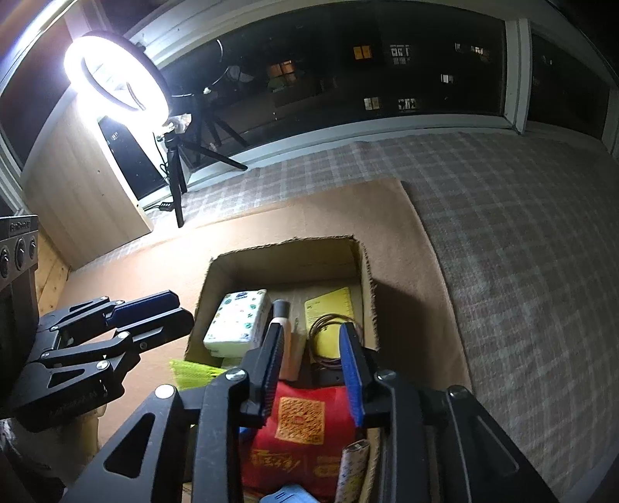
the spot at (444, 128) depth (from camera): 41.3 centimeters
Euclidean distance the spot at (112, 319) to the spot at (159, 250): 35.3 centimeters
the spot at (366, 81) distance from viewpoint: 37.7 centimeters
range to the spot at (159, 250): 42.0 centimeters
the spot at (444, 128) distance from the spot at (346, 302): 47.5 centimeters
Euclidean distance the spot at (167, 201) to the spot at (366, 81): 56.5 centimeters
